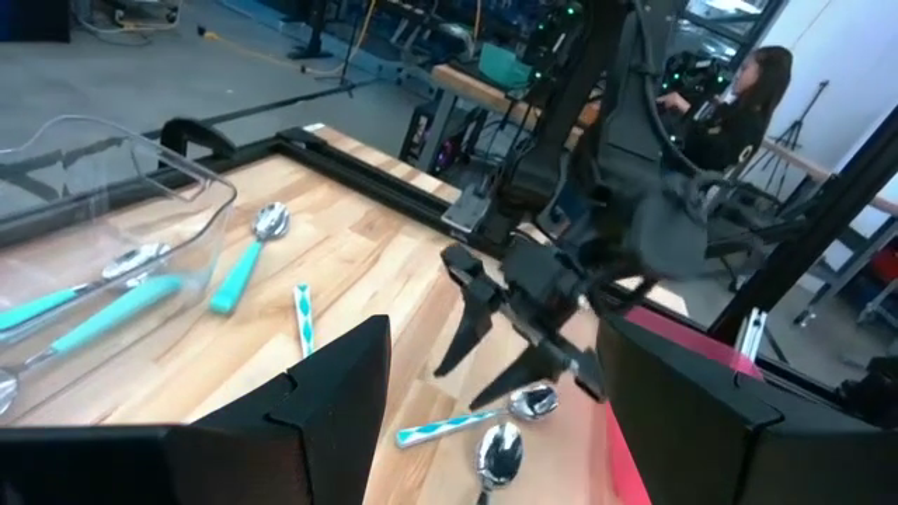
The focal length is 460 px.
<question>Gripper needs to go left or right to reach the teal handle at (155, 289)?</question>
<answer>I'm going with left.</answer>
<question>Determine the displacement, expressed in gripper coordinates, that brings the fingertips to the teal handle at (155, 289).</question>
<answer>Move the gripper 269 millimetres to the left, 104 millimetres down and 258 millimetres forward.</answer>
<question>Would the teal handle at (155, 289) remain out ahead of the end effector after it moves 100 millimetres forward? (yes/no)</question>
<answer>Yes.</answer>
